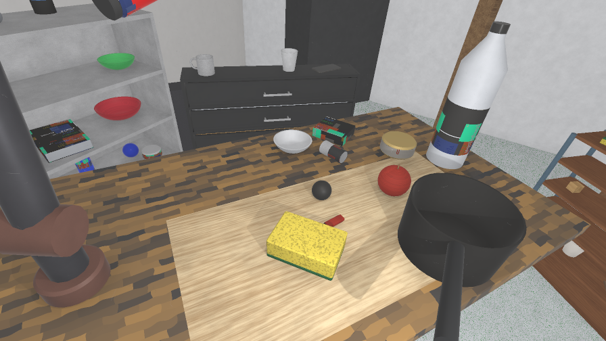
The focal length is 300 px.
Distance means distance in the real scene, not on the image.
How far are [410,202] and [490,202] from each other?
160mm

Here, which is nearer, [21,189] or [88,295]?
[21,189]

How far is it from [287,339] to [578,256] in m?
1.73

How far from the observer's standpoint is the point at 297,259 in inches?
18.28

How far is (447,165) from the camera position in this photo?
0.71 metres

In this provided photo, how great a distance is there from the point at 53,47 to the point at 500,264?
148.9 centimetres

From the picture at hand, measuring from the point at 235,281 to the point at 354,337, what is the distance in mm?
186

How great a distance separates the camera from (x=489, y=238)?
535 millimetres

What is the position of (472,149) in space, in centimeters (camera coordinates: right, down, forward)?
(138.7, -17.4, 246.9)

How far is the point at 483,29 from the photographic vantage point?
1735 mm

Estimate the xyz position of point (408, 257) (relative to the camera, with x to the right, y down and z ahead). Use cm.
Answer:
(17.6, 14.5, 50.4)

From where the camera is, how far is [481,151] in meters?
2.44

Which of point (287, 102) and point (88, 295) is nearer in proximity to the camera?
point (88, 295)

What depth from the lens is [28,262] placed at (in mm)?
457

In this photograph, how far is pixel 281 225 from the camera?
49.4 centimetres

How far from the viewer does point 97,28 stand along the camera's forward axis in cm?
119.9
